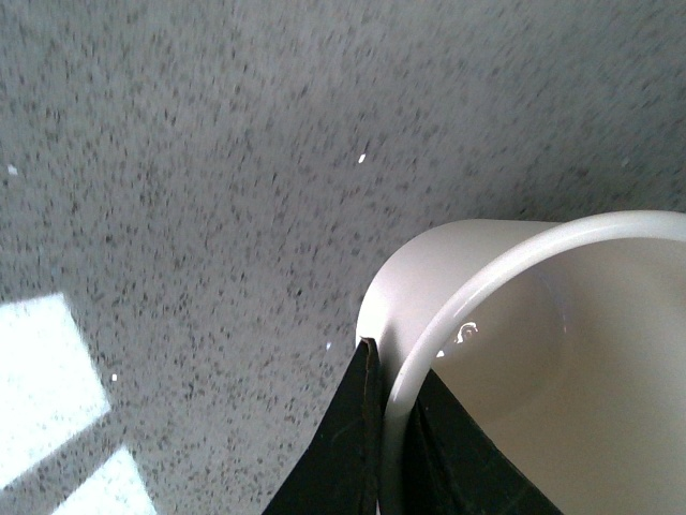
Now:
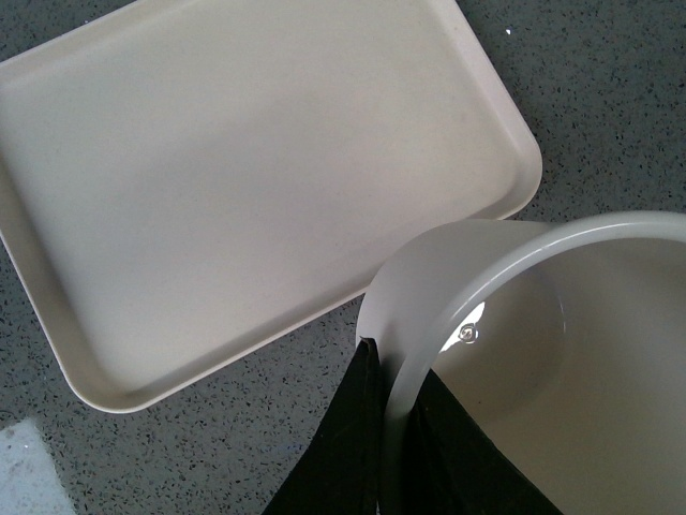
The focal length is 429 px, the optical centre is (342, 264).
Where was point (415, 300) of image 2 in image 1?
moved
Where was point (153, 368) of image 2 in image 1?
out of view
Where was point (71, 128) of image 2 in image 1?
out of view
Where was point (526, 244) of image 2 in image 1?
moved
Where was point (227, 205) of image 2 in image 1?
out of view
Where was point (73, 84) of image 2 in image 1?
out of view
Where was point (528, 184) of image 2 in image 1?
out of view
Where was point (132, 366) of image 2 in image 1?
out of view
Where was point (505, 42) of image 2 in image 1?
out of view
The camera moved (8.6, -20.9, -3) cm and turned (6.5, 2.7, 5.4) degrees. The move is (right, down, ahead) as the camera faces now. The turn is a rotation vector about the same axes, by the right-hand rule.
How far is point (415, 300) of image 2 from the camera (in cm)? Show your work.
Same point in image 1: it moved, so can't triangulate
Depth: about 9.2 cm
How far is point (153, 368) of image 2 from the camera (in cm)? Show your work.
Same point in image 1: out of view, so can't triangulate
Depth: about 23.9 cm
